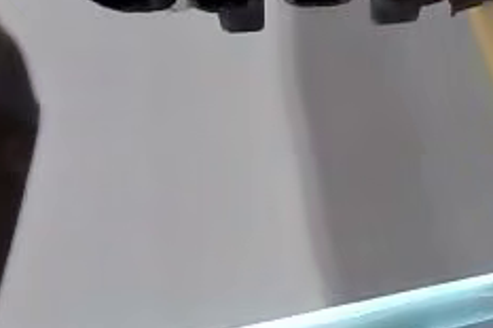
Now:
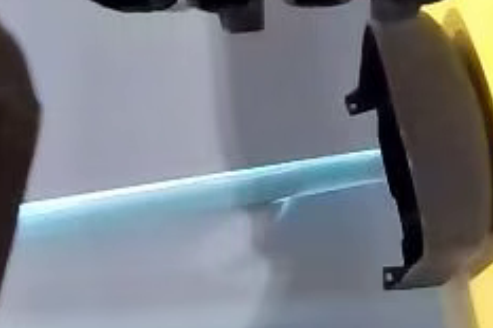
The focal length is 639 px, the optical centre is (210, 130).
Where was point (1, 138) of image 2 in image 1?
on the gripper
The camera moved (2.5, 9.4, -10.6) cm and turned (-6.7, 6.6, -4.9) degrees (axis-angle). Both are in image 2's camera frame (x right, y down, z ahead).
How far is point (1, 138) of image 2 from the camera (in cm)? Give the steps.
Same point in image 1: it moves with the camera, so can't triangulate
Depth ≈ 6.7 cm
